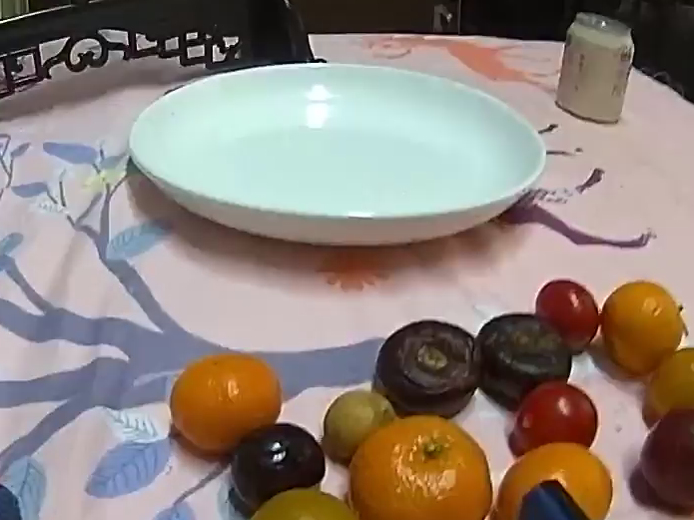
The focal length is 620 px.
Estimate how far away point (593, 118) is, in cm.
47.8
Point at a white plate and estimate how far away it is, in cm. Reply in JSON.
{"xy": [286, 152], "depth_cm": 39.8}
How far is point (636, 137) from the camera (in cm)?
45.3
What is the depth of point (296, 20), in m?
0.50
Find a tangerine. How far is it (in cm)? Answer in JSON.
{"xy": [225, 394], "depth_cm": 20.3}
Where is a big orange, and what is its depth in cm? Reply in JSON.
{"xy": [418, 476], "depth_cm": 17.2}
